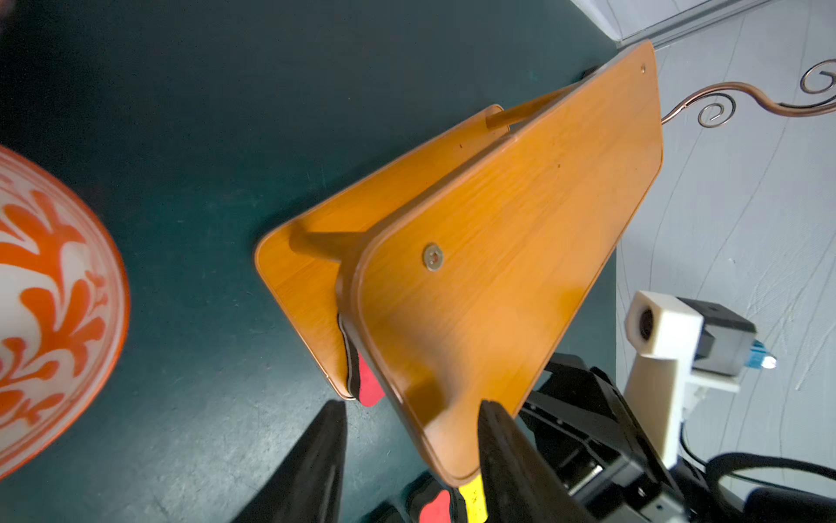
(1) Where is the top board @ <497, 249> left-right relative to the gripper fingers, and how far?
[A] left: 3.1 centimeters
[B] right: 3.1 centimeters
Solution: [B]
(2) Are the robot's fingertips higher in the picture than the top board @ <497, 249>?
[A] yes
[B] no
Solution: [B]
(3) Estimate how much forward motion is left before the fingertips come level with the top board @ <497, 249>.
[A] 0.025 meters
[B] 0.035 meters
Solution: [B]
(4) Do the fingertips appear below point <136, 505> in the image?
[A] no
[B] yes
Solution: [A]
